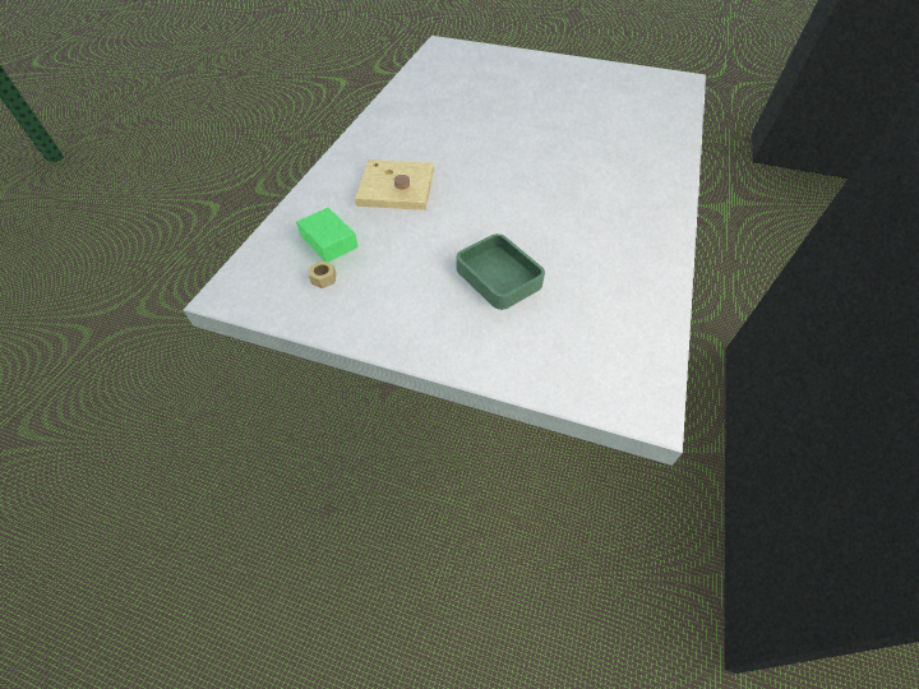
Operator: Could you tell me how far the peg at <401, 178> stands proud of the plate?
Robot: 0.009 m
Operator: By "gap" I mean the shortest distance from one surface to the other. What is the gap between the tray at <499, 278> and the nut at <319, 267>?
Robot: 0.133 m
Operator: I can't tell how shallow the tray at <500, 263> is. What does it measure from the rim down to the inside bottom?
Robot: 0.016 m
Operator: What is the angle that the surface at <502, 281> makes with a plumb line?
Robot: 90°
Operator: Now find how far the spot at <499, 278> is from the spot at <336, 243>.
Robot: 0.185 m
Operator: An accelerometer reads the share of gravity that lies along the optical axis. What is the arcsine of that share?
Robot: 52°
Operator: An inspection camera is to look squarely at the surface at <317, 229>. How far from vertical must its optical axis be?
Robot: 1°
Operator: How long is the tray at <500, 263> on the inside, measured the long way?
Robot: 0.076 m
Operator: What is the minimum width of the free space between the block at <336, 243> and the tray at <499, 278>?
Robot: 0.118 m
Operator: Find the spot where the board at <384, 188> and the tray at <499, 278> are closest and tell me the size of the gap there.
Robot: 0.103 m
